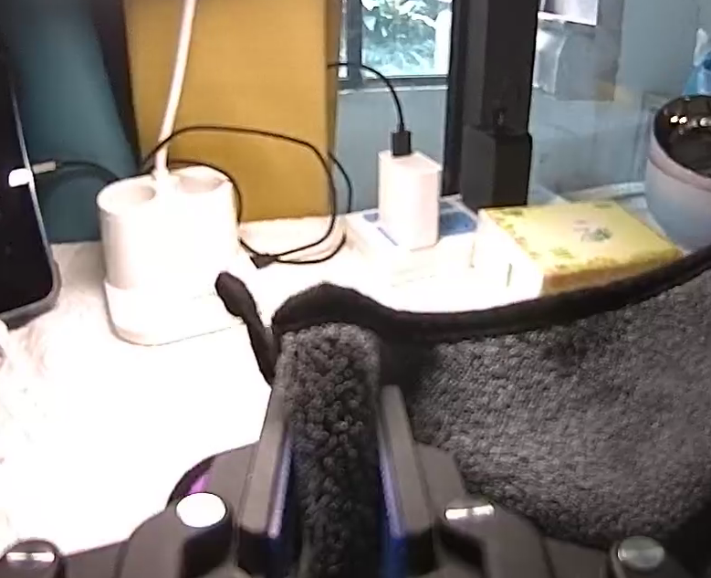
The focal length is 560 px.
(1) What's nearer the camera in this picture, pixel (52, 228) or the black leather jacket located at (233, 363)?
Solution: No black leather jacket in view, so I can't say.
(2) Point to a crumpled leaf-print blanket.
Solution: There isn't a crumpled leaf-print blanket in this view.
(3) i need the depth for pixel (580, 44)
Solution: 201.9 cm
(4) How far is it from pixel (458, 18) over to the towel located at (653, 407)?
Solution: 50.6 cm
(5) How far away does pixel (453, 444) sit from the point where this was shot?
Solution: 12.7 cm
